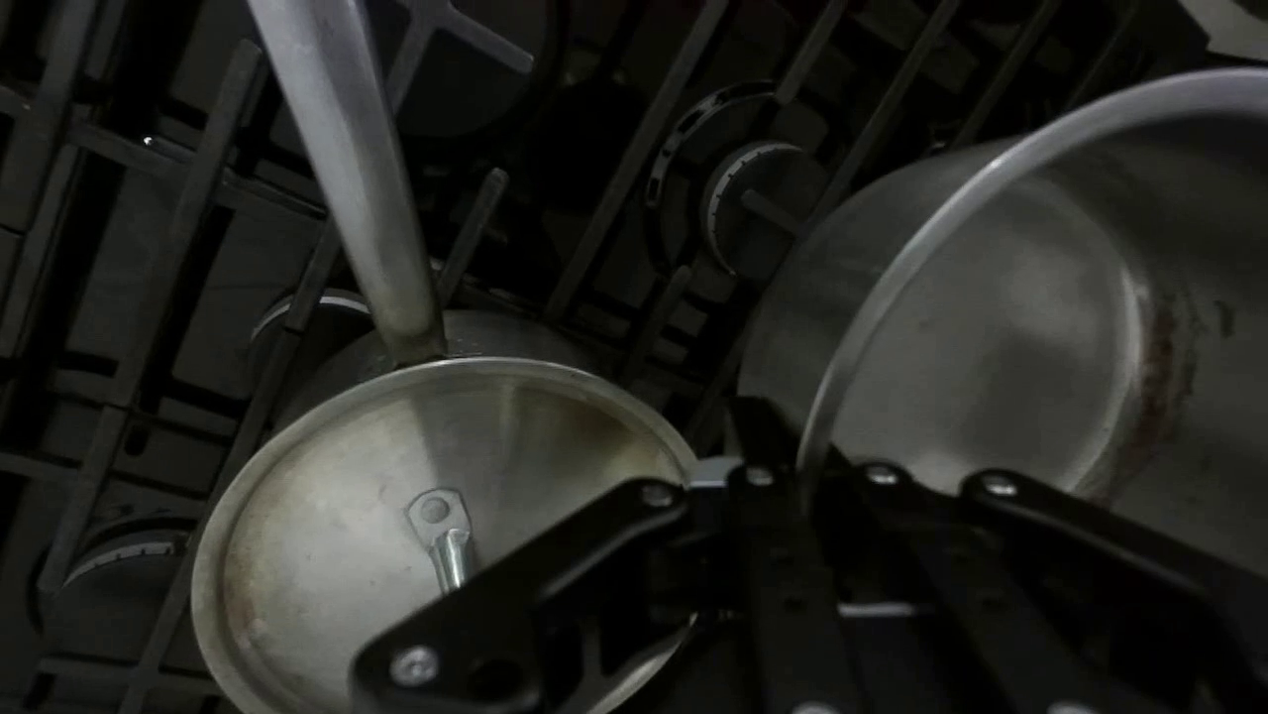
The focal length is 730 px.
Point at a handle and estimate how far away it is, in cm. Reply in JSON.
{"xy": [314, 31], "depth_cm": 18.5}
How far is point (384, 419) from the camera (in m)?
0.241
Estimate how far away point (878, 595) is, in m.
0.105
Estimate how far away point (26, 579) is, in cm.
35.1
